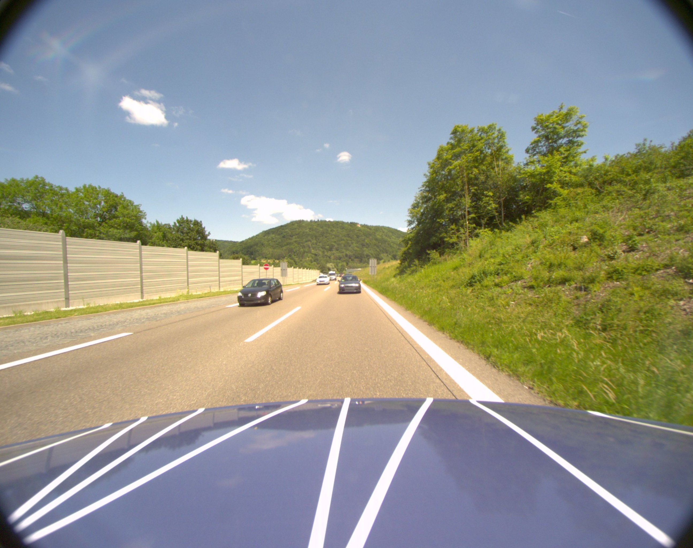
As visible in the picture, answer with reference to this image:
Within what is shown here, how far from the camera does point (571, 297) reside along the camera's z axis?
7494 mm

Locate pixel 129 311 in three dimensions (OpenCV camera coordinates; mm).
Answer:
(-10809, 1709, 12066)

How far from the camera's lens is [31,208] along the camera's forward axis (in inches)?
1439

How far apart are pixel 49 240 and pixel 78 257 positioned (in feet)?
4.69

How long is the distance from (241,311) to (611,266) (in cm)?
1406

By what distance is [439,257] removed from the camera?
24.3 metres

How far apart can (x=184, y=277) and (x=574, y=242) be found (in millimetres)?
26317

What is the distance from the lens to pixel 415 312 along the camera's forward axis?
28.7 ft

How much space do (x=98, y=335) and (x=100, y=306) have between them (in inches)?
394

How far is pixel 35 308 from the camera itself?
11998mm

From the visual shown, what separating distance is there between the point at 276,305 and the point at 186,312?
4300mm

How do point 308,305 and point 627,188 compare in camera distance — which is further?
point 627,188

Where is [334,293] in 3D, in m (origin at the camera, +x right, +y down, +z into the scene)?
(-1.04, 1.39, 19.56)

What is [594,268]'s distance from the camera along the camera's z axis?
8706 mm

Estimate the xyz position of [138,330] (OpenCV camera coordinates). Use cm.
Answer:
(-708, 180, 823)

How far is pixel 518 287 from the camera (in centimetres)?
1021

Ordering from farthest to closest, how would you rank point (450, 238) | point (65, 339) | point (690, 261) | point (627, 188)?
1. point (450, 238)
2. point (627, 188)
3. point (65, 339)
4. point (690, 261)

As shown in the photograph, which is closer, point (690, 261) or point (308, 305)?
point (690, 261)

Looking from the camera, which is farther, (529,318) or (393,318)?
(393,318)

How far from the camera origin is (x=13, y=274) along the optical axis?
37.0 ft

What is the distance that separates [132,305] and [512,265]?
20955mm

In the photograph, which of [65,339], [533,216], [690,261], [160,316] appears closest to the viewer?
[690,261]

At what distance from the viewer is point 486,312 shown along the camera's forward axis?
26.9 feet
